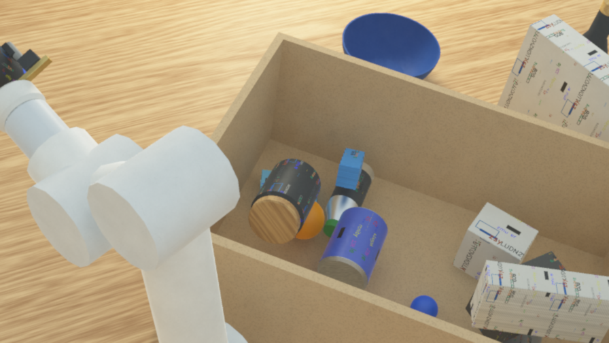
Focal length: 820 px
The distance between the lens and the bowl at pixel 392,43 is 156.9 centimetres.
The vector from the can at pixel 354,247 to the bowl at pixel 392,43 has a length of 56.5 centimetres.
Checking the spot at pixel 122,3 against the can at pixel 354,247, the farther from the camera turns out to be the spot at pixel 122,3.
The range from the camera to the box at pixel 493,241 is 117.9 centimetres.
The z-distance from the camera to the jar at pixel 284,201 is 108.6 centimetres.
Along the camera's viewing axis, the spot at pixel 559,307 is 99.0 centimetres out.
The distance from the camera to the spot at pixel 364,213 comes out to 118.3 centimetres.
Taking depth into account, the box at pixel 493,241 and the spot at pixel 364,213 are 19.0 centimetres apart.
